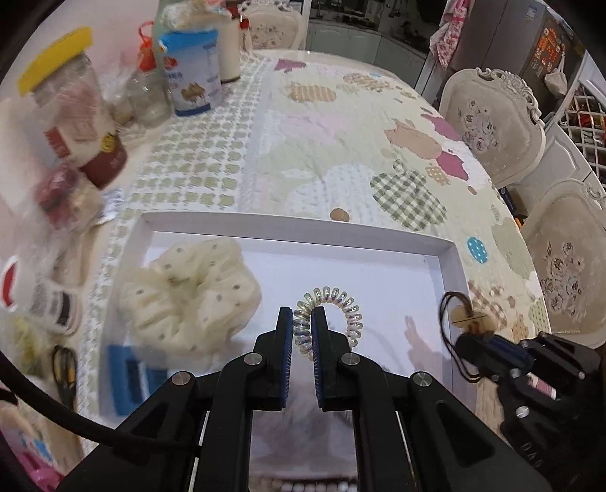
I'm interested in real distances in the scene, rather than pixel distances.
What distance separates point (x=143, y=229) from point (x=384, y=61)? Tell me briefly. I'd say 126.2 inches.
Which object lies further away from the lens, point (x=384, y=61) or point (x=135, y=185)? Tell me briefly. That's point (x=384, y=61).
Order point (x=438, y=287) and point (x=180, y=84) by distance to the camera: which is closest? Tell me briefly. That would be point (x=438, y=287).
